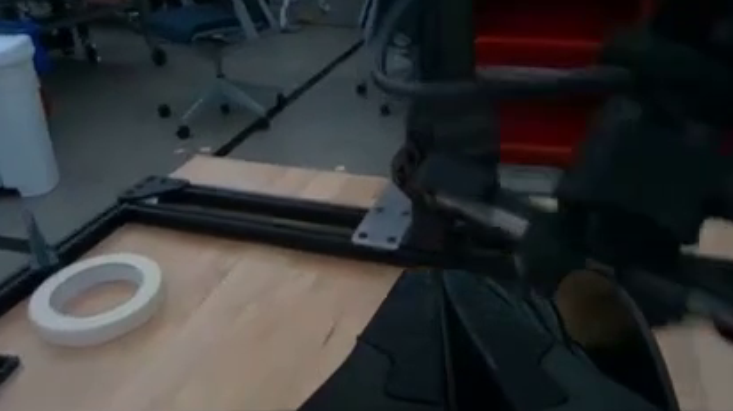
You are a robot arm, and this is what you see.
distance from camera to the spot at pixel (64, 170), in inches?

Looks like 101.9 inches.

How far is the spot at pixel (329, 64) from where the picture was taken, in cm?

381.1 centimetres or so.

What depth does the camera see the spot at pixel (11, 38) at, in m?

About 2.237 metres from the camera.

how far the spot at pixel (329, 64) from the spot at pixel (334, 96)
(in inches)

Roughly 22.2 inches.

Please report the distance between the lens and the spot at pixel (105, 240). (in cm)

About 64.4 centimetres.

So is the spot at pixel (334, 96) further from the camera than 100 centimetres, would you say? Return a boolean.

true

